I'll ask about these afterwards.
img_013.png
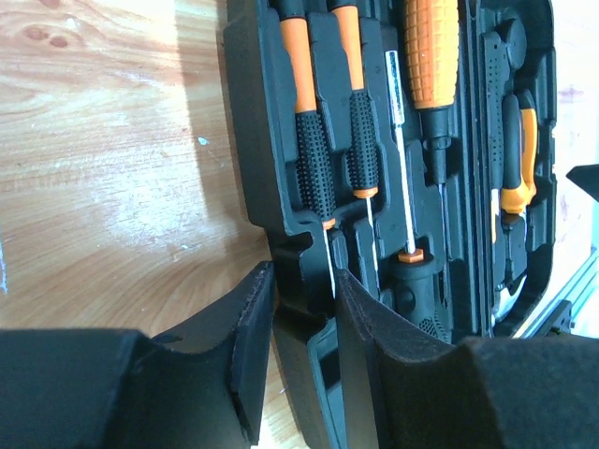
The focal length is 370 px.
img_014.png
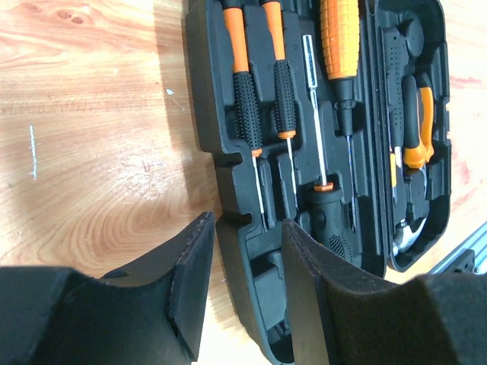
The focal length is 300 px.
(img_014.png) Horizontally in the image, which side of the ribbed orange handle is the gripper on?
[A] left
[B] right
A
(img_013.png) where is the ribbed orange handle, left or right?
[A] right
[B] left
A
